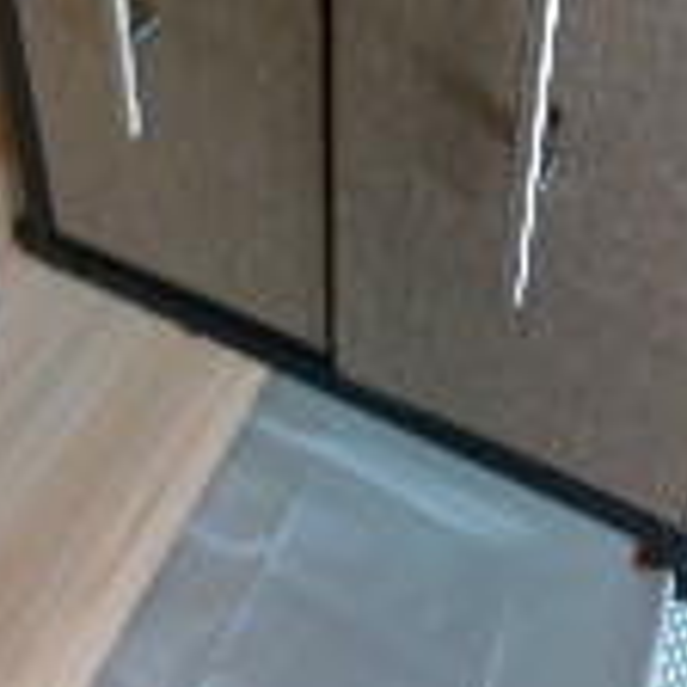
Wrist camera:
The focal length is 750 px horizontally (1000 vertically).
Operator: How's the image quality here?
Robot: It's blurry and low-resolution, with fine detail smeared out.
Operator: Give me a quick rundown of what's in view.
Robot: Two brown textured panels with long shiny handles sit side by side in a dark frame, looking like closed cabinet fronts. Below them, the surface is light wood on the left and a greyish, glossy sheet on the right. A small red-orange bit and a patterned patch show near the lower right edge.
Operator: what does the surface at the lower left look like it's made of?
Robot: Light-coloured wood, or a wood-look laminate
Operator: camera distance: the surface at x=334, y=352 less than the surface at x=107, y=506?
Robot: yep
